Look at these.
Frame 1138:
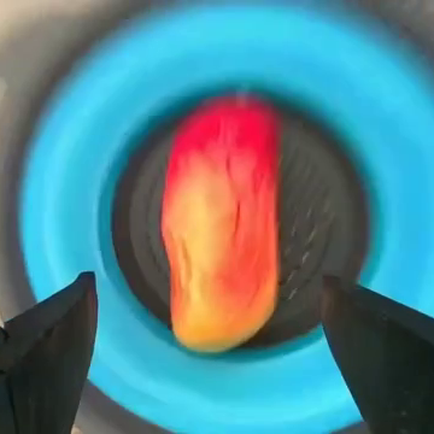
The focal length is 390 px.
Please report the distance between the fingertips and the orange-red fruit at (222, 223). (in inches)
2.8 in in a straight line.
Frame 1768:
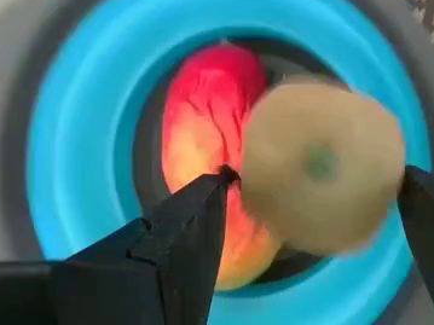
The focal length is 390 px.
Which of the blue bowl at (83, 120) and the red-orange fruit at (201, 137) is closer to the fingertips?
The closer one is the red-orange fruit.
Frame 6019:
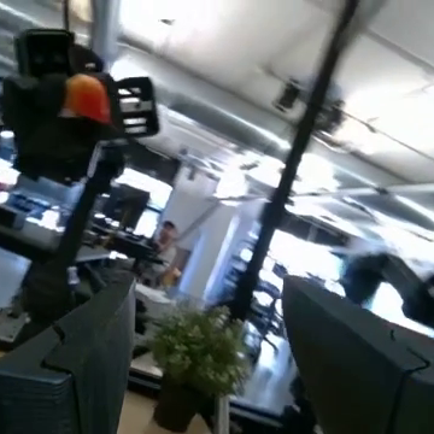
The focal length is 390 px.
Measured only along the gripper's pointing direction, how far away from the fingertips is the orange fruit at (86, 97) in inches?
7.5 in ahead.
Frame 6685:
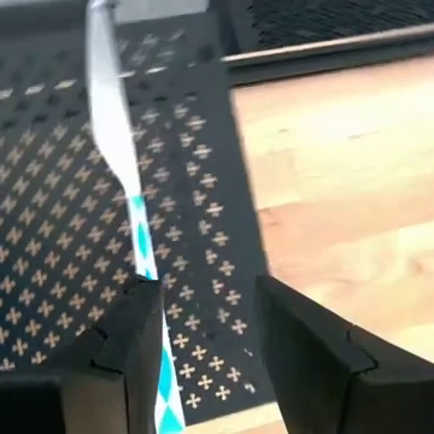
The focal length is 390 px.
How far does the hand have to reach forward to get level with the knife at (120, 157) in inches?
4.0 in in the pointing direction.
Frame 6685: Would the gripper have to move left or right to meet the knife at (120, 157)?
Going by the photo, left.
